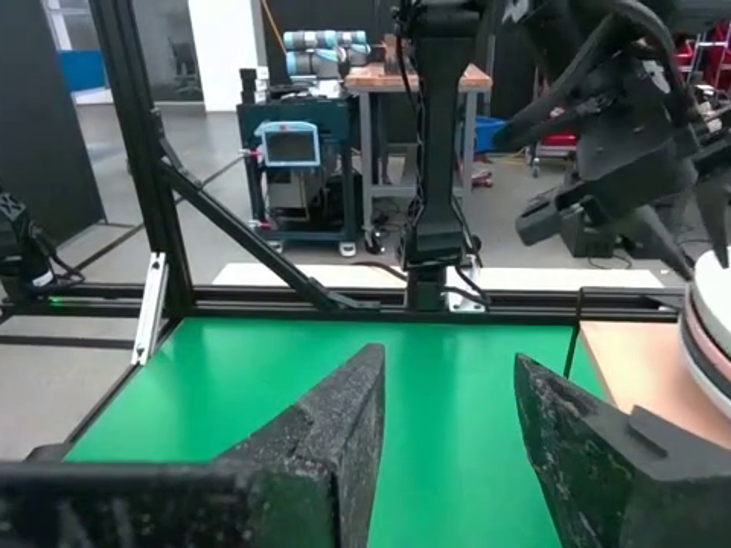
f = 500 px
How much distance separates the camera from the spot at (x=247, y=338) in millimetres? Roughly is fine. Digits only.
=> 668
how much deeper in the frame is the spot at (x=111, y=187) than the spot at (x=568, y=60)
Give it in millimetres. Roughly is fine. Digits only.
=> 3647
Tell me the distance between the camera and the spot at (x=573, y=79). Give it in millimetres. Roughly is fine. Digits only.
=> 275
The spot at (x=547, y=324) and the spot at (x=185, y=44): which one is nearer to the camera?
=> spot at (x=547, y=324)
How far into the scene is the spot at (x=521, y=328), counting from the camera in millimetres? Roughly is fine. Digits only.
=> 660
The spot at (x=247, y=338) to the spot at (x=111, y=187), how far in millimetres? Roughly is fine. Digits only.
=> 3800
